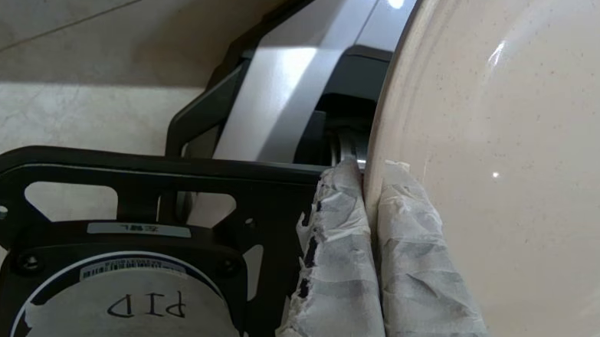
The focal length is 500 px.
Quick one: depth of the point at (102, 0)?
(A) 26 centimeters
(B) 43 centimeters
(C) 70 centimeters
(D) 16 centimeters
Answer:
(C)
What depth would a depth sensor at the camera report for the point at (360, 34)?
(A) 55 centimeters
(B) 90 centimeters
Answer:
(A)
How far away from the viewer does the point at (152, 51) sit?
(A) 74 centimeters
(B) 13 centimeters
(C) 23 centimeters
(D) 41 centimeters
Answer:
(A)
In this image, is the point at (84, 99) over 130 centimeters away from the camera?
(A) Yes
(B) No
Answer:
(B)
Next, the distance between the point at (360, 34) and the point at (84, 99).
(A) 88 centimeters
(B) 42 centimeters
Answer:
(B)
From the camera, how far is the point at (137, 52)?
(A) 9 centimeters
(B) 74 centimeters
(C) 18 centimeters
(D) 37 centimeters
Answer:
(B)
distance from camera to the point at (27, 72)?
(A) 70 centimeters
(B) 43 centimeters
Answer:
(A)
